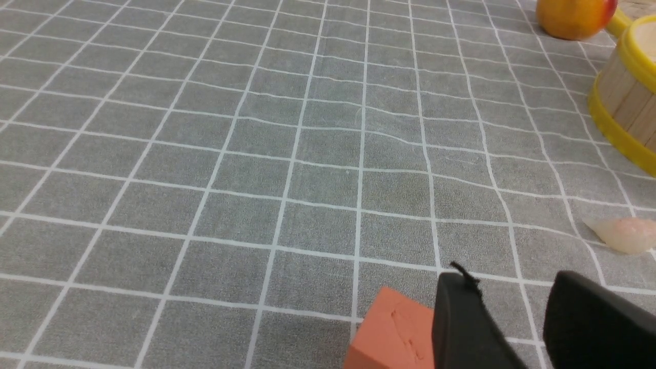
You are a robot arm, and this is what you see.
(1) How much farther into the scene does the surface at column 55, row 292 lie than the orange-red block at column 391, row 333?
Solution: 33 mm
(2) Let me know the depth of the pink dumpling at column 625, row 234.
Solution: 315 mm
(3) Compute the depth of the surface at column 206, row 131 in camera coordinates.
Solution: 343 mm
